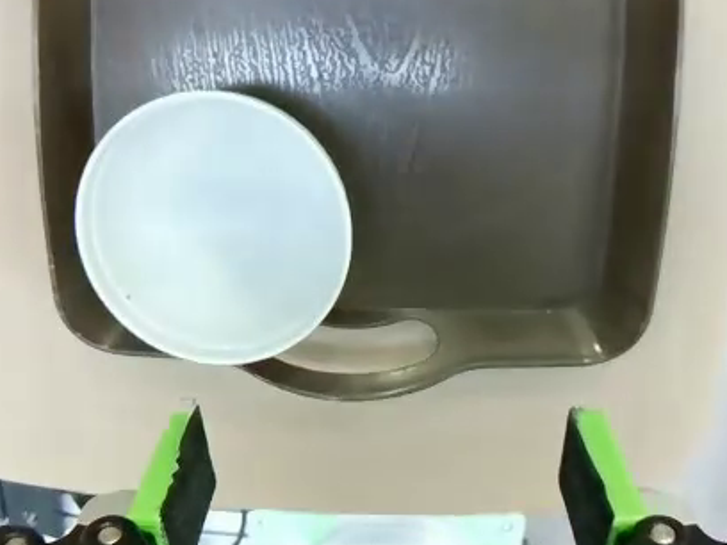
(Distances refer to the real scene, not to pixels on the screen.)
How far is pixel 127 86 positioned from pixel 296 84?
82mm

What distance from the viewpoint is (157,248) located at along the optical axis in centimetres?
27.1

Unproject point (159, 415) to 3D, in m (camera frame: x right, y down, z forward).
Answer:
(-0.115, 0.081, 0.345)

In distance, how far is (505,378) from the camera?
0.34 m

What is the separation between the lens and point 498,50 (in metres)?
0.28

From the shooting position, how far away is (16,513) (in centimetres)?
53.9

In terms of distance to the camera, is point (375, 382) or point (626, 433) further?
point (626, 433)

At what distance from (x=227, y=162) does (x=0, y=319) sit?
17.8 cm

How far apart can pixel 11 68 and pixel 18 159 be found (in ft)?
0.16

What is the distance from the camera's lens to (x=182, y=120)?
256 millimetres

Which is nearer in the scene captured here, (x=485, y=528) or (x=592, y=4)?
(x=592, y=4)

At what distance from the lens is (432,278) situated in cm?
31.6

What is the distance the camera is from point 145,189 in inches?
10.36

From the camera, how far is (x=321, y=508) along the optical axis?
0.36m

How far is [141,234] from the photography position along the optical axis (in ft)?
0.88

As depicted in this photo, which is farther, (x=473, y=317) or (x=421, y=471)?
(x=421, y=471)

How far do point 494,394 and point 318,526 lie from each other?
0.905 feet

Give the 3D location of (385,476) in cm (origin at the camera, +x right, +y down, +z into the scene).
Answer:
(1.3, 11.7, 35.8)

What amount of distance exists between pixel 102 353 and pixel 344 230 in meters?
0.16

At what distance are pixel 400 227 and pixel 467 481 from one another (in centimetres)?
15.9

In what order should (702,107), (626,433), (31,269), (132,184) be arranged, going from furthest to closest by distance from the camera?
1. (626,433)
2. (31,269)
3. (702,107)
4. (132,184)

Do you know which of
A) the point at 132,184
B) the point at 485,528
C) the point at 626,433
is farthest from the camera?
the point at 485,528

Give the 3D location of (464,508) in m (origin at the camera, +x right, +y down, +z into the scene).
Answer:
(0.060, 0.142, 0.365)
